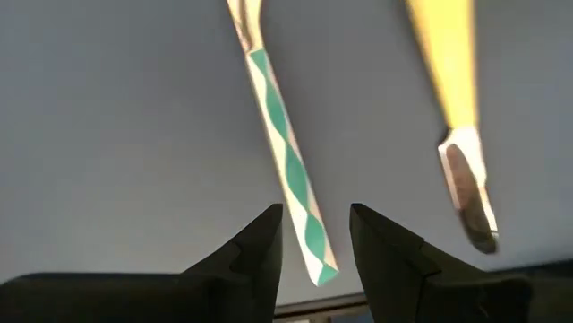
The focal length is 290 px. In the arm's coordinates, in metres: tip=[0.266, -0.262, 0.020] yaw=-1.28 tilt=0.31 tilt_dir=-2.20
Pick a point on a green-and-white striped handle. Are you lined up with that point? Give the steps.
Green-and-white striped handle: at (291, 175)
Where the gripper would land: (300, 176)
Error right in the picture ≈ -0.004 m
Error up in the picture ≈ 0.000 m
Picture right, in the arm's axes = (cos(yaw), sin(yaw)) = (cos(-1.28), sin(-1.28)) = (0.287, -0.958)
Picture up, in the arm's axes = (-sin(yaw), cos(yaw)) = (0.958, 0.287)
Move = error right * picture right + error up * picture up = -0.004 * (0.287, -0.958) + 0.000 * (0.958, 0.287) = (-0.001, 0.004) m
Target = tip + move = (0.266, -0.262) + (-0.001, 0.004) = (0.265, -0.258) m
Distance to move = sqrt((-0.001)^2 + 0.004^2) = 0.004 m
Lined up (within 0.02 m)? 0.004 < 0.02, so yes
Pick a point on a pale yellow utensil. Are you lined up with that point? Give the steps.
Pale yellow utensil: at (457, 107)
Where the gripper would land: (300, 176)
Error right in the picture ≈ 0.066 m
Error up in the picture ≈ 0.028 m
Picture right, in the arm's axes = (cos(yaw), sin(yaw)) = (cos(-1.28), sin(-1.28)) = (0.287, -0.958)
Picture up, in the arm's axes = (-sin(yaw), cos(yaw)) = (0.958, 0.287)
Move = error right * picture right + error up * picture up = 0.066 * (0.287, -0.958) + 0.028 * (0.958, 0.287) = (0.046, -0.055) m
Target = tip + move = (0.266, -0.262) + (0.046, -0.055) = (0.312, -0.317) m
Distance to move = sqrt(0.046^2 + (-0.055)^2) = 0.072 m
Lined up (within 0.02 m)? 0.072 >= 0.02, so no
